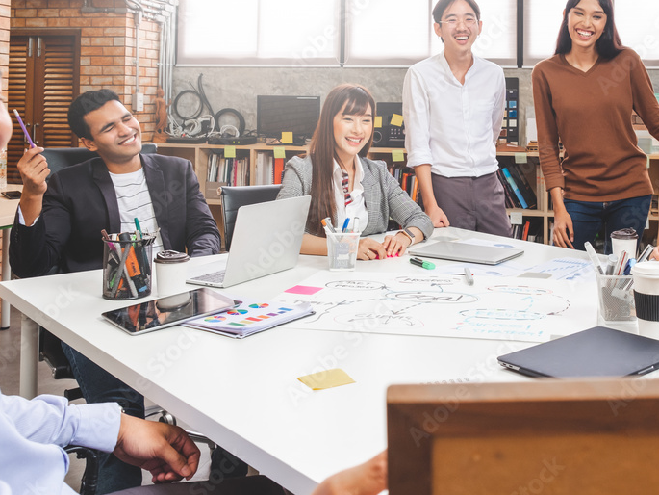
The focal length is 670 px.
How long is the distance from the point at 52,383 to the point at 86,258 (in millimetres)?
1179

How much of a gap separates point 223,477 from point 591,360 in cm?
85

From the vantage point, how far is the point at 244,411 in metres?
1.00

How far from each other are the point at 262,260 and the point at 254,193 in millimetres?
712

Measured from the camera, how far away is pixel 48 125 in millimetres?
5647

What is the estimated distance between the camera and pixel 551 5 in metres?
4.99

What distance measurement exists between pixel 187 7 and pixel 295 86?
1211mm

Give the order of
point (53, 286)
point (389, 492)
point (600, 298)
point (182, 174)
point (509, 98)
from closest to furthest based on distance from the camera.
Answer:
point (389, 492) → point (600, 298) → point (53, 286) → point (182, 174) → point (509, 98)

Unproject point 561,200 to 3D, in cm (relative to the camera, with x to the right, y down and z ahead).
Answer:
(94, -19, 263)

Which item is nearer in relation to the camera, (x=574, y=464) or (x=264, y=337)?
(x=574, y=464)

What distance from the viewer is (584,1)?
2.47 meters

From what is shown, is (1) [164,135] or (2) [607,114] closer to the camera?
(2) [607,114]

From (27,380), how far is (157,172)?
842 millimetres

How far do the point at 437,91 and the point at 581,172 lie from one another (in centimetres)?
77

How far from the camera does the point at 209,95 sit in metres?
5.83

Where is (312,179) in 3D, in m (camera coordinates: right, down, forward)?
(-0.06, -0.25, 2.46)

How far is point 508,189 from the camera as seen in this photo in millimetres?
4752

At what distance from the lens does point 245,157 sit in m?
5.40

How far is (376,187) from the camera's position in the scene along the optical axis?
2.60 metres

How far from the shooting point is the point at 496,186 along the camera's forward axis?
3020 millimetres

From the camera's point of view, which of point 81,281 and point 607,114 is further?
point 607,114

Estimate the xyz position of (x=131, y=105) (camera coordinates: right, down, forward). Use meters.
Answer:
(-1.58, -1.15, 5.49)

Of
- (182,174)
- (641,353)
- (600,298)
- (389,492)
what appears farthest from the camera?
(182,174)
